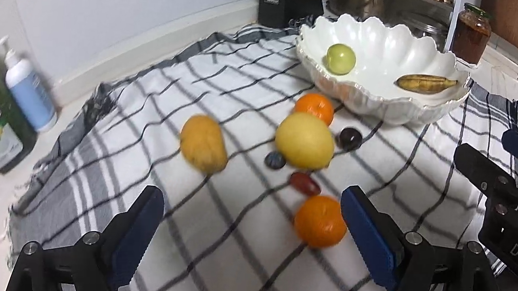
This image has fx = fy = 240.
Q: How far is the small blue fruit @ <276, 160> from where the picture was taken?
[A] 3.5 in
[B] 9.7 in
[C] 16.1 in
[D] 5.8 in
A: [B]
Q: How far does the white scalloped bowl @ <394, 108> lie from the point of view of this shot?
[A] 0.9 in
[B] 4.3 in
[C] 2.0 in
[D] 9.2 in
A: [D]
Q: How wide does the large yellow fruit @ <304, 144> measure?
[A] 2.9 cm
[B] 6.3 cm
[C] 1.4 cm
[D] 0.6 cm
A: [B]
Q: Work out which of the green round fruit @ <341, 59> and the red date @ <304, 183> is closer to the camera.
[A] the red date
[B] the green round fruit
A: [A]
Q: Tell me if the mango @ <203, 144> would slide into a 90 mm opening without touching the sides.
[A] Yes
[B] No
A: [A]
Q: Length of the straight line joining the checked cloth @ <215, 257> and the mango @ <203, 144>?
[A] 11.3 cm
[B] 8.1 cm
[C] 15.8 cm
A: [A]
